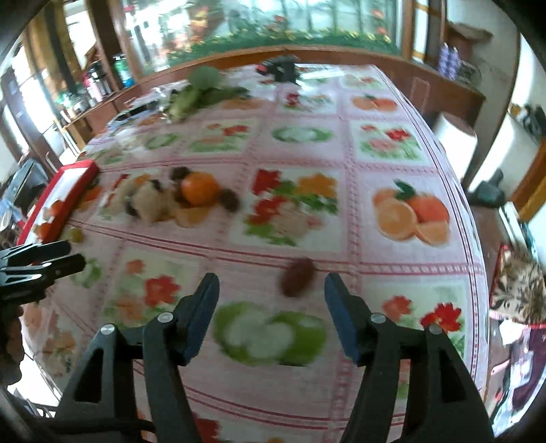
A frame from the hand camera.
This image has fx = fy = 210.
Looking at this photo, which side of the orange @ (x=397, y=219) holds the dark brown fruit @ (x=296, y=279), left or right? left
Scanning the image column by column from left to right, which do you reach first, the orange @ (x=397, y=219) or the dark brown fruit @ (x=296, y=279)? the dark brown fruit
